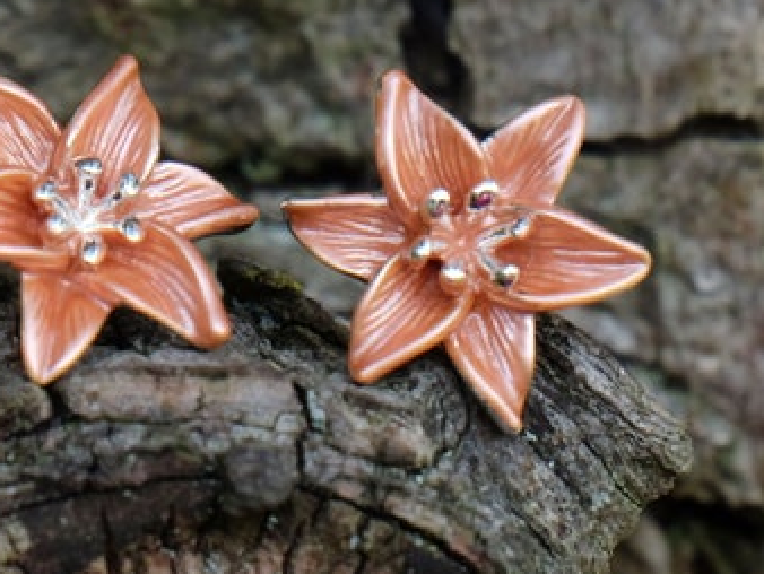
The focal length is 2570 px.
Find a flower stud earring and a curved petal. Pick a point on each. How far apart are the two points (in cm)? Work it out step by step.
Flower stud earring: at (464, 242), depth: about 12.0 cm
Curved petal: at (573, 263), depth: about 12.0 cm
Gap across the image: about 0.5 cm
Depth gap = 12.0 - 12.0 = 0.0 cm
Straight-line distance = sqrt(gap across the image^2 + depth gap^2) = sqrt(0.5^2 + 0.0^2) = 0.5 cm
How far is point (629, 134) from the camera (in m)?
0.142
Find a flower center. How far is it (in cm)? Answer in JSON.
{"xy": [471, 238], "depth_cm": 12.0}
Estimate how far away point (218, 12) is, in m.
0.144
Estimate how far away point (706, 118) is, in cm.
14.1
